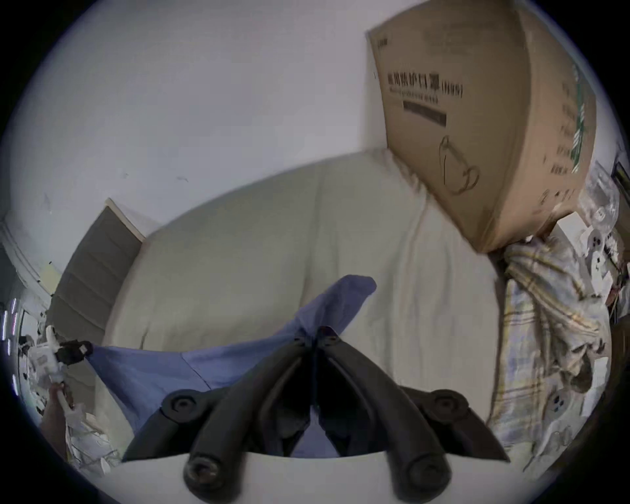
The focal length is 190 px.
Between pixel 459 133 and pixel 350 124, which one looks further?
pixel 350 124

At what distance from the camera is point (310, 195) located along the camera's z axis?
55.8 centimetres

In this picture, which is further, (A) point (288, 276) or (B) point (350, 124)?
(B) point (350, 124)

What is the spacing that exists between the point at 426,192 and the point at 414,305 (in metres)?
0.329

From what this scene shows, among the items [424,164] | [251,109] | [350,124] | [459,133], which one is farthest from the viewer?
[350,124]

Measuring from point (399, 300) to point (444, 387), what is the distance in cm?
17.0

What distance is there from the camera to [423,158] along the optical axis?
0.431 metres

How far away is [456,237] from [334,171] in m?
0.457

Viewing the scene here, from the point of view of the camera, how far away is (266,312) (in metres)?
0.350

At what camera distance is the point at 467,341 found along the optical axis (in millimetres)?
212

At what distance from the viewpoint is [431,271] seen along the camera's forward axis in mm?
307

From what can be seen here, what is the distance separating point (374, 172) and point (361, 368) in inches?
23.83

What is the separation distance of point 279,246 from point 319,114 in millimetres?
527

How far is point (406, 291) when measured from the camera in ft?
0.984

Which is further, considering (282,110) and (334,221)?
(282,110)

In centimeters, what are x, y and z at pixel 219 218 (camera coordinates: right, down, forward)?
(-36.9, -13.2, 64.9)

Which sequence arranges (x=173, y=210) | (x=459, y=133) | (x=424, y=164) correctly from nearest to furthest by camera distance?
(x=459, y=133)
(x=424, y=164)
(x=173, y=210)

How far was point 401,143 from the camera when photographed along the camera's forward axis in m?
0.538

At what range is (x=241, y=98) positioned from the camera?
1.615 feet

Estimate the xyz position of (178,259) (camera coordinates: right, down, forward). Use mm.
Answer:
(-506, 25, 570)

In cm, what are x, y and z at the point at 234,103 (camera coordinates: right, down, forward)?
(-29.7, -54.8, 50.2)

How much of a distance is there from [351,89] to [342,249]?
0.601 m

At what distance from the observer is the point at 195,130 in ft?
1.793
